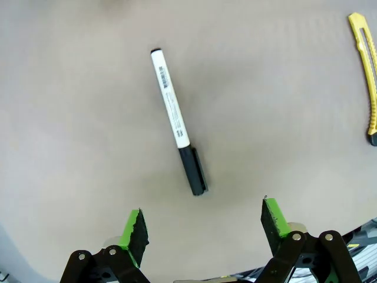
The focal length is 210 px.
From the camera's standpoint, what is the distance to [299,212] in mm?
209

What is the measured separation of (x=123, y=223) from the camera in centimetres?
23.0

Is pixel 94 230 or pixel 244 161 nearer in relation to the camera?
pixel 244 161

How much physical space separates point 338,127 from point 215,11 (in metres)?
0.164

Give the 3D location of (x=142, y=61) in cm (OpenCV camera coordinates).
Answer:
(-4.0, -7.3, 17.8)

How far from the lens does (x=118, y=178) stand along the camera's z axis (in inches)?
8.39

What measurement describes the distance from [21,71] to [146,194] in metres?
0.210

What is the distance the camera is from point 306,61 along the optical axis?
0.542 feet

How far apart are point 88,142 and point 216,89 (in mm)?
138

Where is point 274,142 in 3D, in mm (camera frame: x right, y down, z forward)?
(82, 0, 190)

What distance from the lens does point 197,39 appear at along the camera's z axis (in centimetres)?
16.9

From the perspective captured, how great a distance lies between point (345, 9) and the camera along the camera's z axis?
142 mm

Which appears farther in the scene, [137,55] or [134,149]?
[134,149]

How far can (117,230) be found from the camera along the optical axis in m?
0.234

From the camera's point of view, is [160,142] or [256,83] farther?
[160,142]

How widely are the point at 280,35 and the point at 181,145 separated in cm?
13.5

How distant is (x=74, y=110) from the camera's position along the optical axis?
0.196 metres
